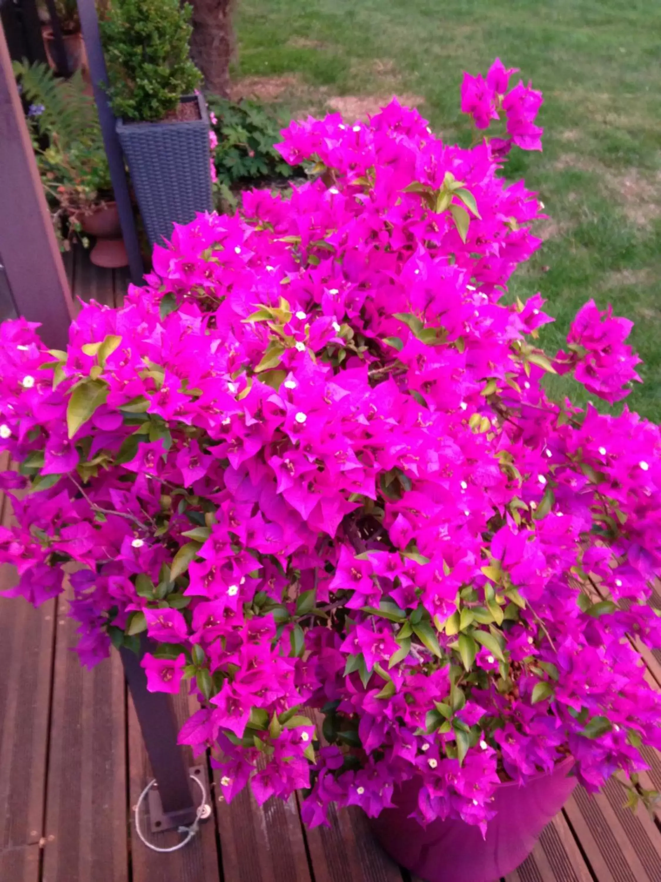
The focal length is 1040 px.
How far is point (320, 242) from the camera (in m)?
1.502
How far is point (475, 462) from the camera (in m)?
1.448
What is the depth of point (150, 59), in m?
2.553
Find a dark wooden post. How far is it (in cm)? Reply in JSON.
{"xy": [160, 742], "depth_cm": 172.9}
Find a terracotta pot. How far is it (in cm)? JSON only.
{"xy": [106, 235], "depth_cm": 289.5}
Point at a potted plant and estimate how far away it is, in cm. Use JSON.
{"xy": [72, 162], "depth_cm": 281.6}
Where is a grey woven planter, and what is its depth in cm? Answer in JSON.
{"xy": [168, 169], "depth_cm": 264.2}
